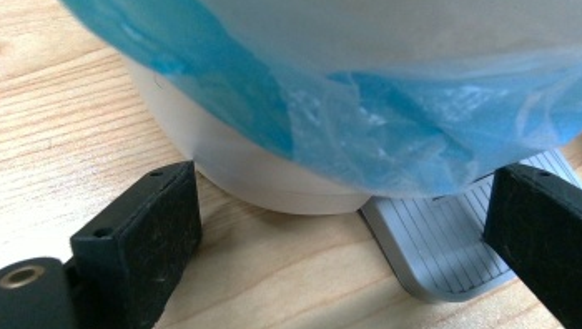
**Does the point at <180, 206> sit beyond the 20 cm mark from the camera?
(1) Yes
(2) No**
(2) No

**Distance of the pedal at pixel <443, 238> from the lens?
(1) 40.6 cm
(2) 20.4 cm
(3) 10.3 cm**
(3) 10.3 cm

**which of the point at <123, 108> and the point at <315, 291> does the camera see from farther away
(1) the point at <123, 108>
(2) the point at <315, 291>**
(1) the point at <123, 108>

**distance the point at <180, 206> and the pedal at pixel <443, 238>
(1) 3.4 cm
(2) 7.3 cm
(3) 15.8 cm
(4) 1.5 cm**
(2) 7.3 cm

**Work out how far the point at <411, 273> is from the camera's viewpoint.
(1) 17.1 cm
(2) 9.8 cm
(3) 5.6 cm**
(2) 9.8 cm

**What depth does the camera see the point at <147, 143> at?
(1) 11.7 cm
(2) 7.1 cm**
(1) 11.7 cm

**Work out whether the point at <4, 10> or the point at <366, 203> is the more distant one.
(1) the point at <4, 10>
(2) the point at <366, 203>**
(1) the point at <4, 10>

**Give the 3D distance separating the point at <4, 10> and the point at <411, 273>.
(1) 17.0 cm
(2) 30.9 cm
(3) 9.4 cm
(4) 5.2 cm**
(1) 17.0 cm

